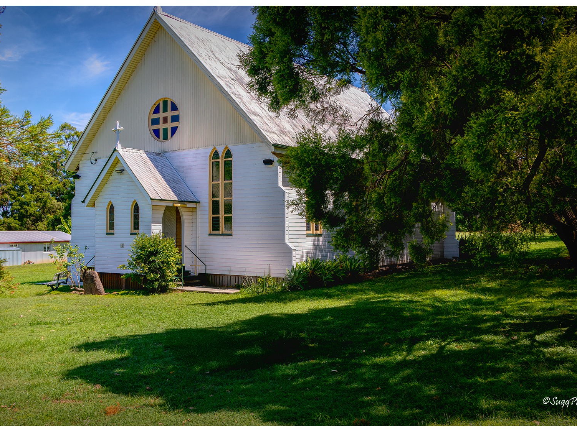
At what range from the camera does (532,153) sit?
701 centimetres

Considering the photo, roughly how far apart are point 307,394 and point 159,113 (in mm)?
15205

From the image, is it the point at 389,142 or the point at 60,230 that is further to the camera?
the point at 60,230

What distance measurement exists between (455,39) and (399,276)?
12.9 metres

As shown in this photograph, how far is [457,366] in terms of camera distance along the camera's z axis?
7144 mm

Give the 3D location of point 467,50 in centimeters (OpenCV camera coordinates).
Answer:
(235, -219, 631)

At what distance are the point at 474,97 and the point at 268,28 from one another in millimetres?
4167

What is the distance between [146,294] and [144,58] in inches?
381

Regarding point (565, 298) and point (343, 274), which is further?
point (343, 274)

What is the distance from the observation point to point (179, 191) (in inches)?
677

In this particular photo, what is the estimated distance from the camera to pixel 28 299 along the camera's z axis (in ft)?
50.4

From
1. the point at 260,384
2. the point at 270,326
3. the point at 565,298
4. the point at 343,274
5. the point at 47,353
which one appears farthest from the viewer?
the point at 343,274

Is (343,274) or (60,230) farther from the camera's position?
(60,230)

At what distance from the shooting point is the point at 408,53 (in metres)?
7.14

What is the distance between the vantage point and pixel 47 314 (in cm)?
1195

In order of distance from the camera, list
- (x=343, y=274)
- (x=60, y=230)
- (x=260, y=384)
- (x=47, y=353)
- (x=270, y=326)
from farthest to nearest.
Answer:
(x=60, y=230) → (x=343, y=274) → (x=270, y=326) → (x=47, y=353) → (x=260, y=384)

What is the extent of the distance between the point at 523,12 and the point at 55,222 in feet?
156

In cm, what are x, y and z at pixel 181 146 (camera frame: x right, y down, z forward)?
(-421, -273, 1811)

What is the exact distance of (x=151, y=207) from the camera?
53.3 feet

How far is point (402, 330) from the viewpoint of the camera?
9.43 meters

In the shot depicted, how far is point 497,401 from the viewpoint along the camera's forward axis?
5.82 metres

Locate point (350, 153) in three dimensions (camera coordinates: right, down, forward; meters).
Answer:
(1.14, -1.15, 8.72)

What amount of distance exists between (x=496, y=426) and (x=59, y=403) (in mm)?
5095
